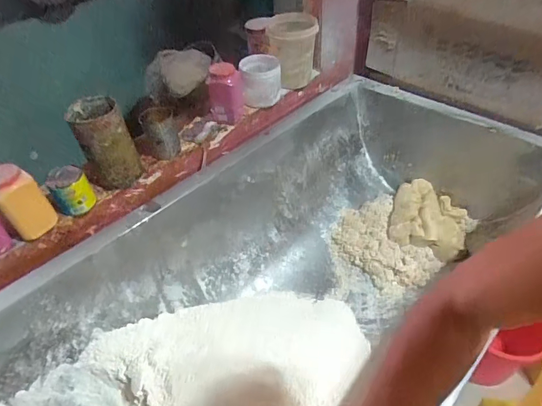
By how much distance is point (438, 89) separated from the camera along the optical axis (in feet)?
3.573

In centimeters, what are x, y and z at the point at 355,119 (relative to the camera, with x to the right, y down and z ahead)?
(27.4, -27.2, 125.0)

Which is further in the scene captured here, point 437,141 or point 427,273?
point 437,141

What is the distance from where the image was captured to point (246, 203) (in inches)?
41.64

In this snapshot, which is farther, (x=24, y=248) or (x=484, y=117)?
(x=484, y=117)

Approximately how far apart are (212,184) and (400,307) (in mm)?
590

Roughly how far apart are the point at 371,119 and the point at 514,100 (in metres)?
0.412

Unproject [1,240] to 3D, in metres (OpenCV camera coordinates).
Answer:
(-0.510, 0.070, 0.728)

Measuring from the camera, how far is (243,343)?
98.2 centimetres

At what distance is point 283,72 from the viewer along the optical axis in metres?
1.107

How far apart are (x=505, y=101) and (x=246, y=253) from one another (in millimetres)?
771

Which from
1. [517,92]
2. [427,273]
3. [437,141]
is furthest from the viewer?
[437,141]

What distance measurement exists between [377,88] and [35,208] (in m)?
0.979

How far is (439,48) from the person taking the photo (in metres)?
1.064

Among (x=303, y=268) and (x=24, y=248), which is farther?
(x=303, y=268)

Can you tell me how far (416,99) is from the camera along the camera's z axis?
1131mm

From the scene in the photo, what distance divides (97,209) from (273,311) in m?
0.526

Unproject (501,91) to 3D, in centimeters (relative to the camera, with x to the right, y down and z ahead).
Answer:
(57.1, -27.5, 95.1)

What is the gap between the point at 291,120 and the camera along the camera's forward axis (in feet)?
3.550

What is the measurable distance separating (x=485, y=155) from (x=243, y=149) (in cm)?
69.1

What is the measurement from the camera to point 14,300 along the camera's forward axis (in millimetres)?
724

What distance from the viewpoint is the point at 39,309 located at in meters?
0.754

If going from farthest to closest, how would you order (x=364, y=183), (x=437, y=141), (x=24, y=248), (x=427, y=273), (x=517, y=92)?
(x=364, y=183)
(x=437, y=141)
(x=427, y=273)
(x=517, y=92)
(x=24, y=248)
